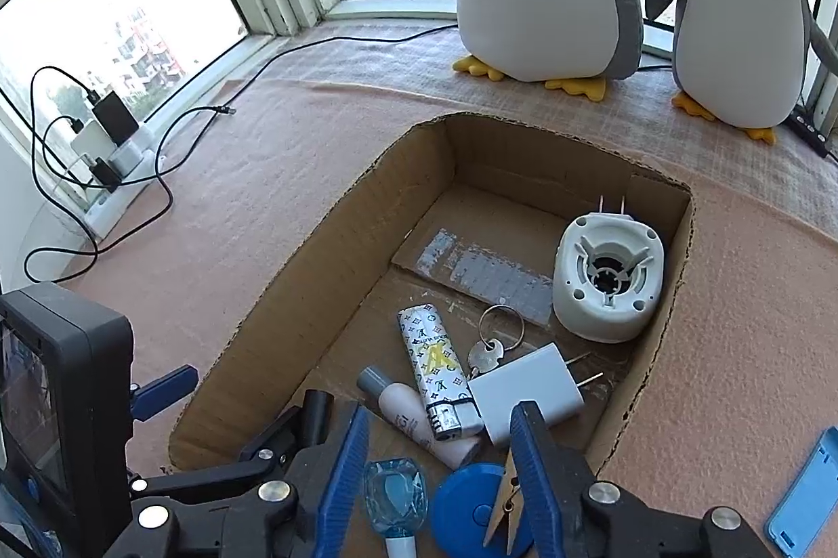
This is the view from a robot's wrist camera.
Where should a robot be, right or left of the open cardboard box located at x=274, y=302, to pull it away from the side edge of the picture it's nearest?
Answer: right
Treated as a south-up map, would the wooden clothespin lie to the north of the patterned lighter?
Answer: yes
